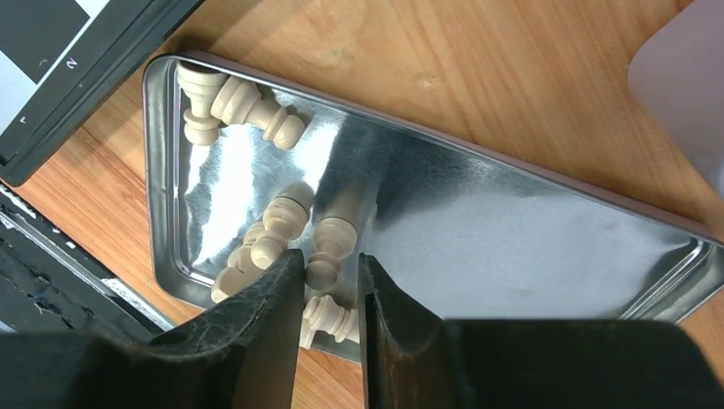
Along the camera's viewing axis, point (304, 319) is 7.0 inches out.
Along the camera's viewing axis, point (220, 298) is 5.6 inches out.
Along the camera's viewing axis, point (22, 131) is 5.5 inches out.
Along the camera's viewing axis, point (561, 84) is 4.7 inches out.
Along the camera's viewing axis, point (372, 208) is 6.1 inches out.
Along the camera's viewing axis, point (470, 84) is 4.9 inches out.
